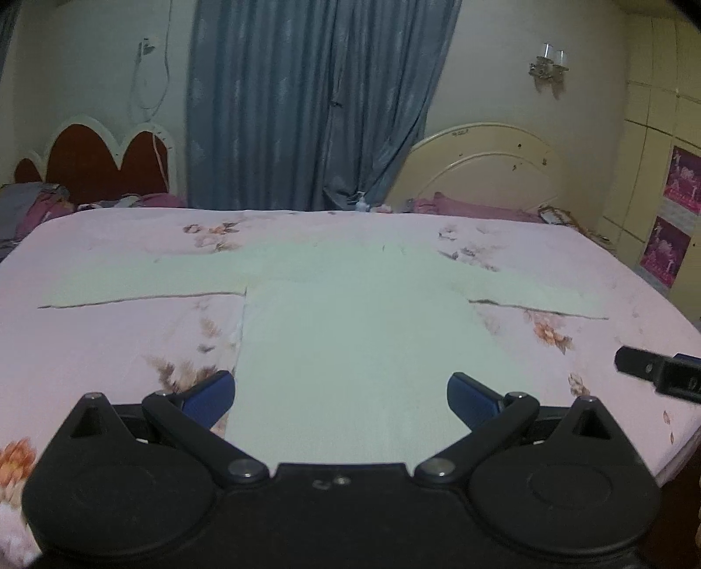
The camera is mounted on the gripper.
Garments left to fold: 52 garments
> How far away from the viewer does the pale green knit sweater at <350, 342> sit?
Somewhere near 42.9 centimeters.
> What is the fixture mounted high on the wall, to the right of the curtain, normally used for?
Lighting the room
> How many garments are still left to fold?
There are 52 garments left to fold.
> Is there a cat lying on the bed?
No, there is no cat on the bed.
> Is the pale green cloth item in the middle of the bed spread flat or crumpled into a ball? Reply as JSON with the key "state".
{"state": "spread flat"}
